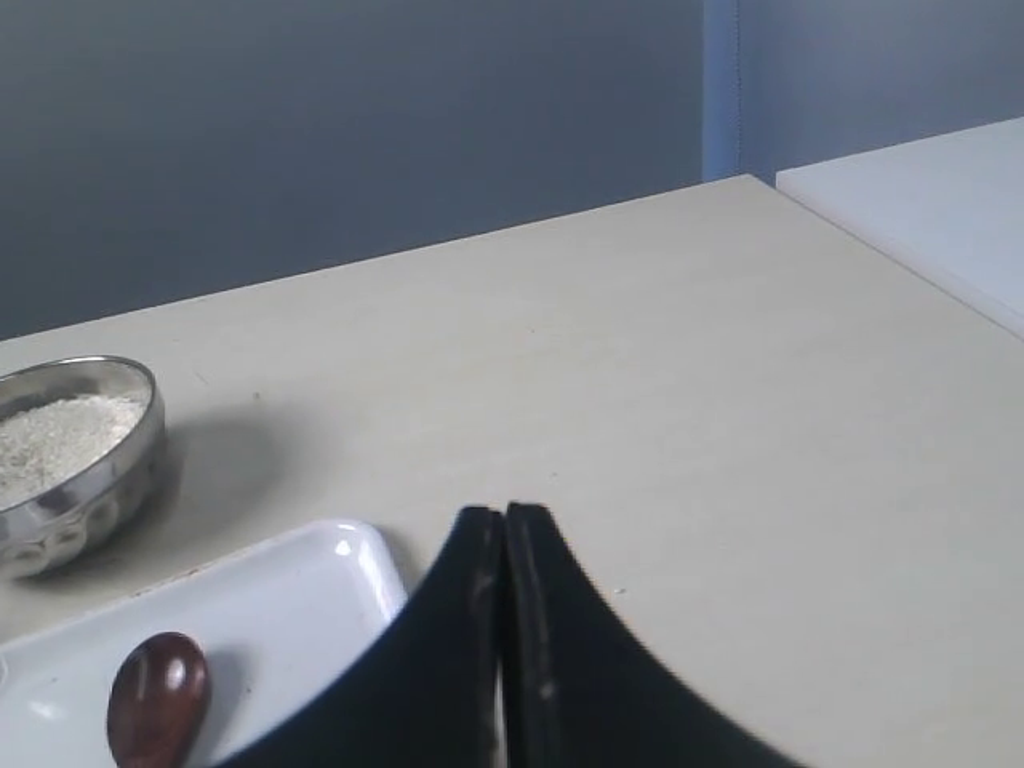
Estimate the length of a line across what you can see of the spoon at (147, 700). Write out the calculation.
Actual span ≈ 3.8 cm
Endpoints: (109, 700), (208, 700)
Span in pixels = 208 - 109 = 99 px
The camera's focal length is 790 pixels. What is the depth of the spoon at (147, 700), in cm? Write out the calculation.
Depth = focal length * actual span / span in pixels = 790 * 3.8 / 99 = 30.3 cm
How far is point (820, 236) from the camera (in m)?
0.596
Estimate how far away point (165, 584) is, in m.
0.371
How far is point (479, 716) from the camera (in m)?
0.066
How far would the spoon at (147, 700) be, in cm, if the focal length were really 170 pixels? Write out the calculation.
Depth = focal length * actual span / span in pixels = 170 * 3.8 / 99 = 6.5 cm
